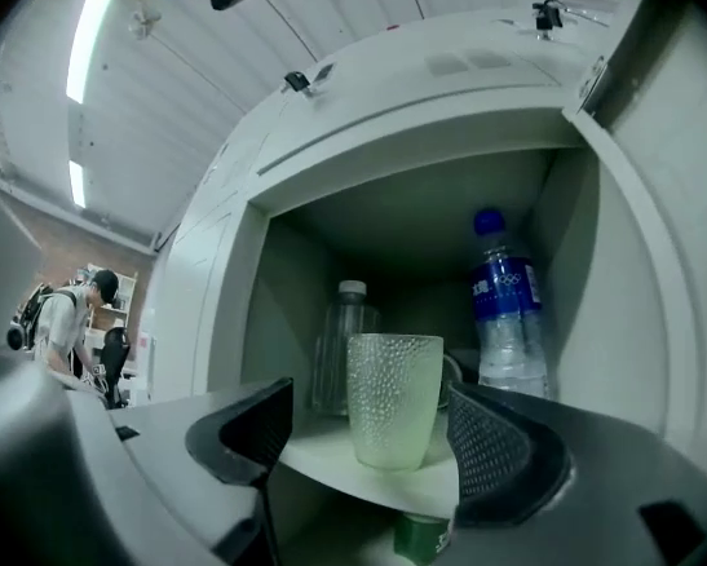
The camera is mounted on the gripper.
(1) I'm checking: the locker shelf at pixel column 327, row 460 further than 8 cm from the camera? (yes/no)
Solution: yes
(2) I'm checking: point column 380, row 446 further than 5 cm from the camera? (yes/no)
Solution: yes
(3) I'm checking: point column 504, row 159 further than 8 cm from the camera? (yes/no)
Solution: yes
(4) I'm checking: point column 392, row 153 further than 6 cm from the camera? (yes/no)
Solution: yes
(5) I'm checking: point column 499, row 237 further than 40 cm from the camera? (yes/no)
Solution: no
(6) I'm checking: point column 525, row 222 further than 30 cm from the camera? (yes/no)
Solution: no
